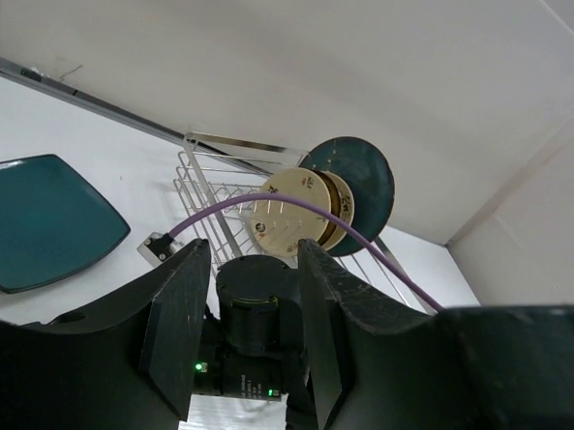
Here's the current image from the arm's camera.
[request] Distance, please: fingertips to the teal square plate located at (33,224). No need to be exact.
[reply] 16in
